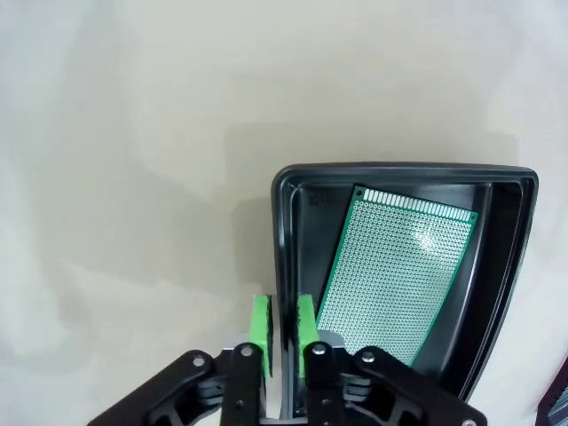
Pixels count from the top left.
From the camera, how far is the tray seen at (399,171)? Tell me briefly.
About 12.2 cm.
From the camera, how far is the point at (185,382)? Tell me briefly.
About 8.9 cm.
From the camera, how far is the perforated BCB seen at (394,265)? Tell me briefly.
About 16.8 cm.
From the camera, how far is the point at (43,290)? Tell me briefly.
About 16.1 cm.
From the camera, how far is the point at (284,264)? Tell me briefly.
About 12.4 cm.
